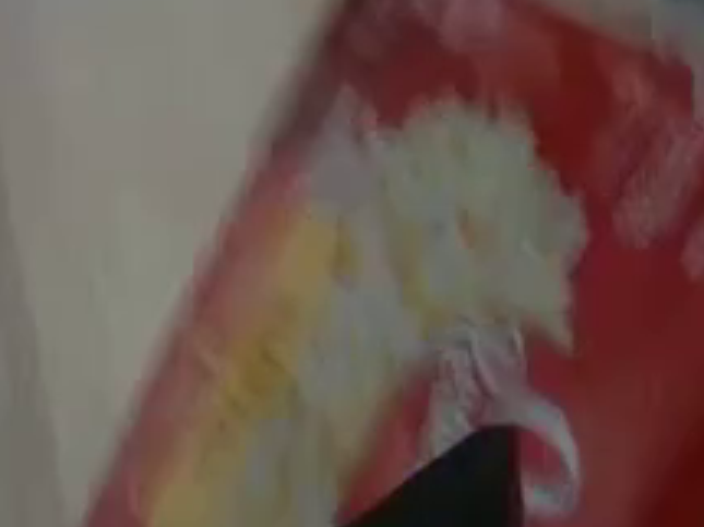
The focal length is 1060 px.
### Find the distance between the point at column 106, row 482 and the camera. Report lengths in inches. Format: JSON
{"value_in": 8.3}

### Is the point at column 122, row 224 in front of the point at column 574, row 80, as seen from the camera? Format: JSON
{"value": false}

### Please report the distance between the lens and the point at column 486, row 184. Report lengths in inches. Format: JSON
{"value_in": 6.4}

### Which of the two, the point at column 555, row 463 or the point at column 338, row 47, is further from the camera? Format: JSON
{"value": "point at column 338, row 47"}

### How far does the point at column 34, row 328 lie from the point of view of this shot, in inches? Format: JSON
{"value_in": 9.3}

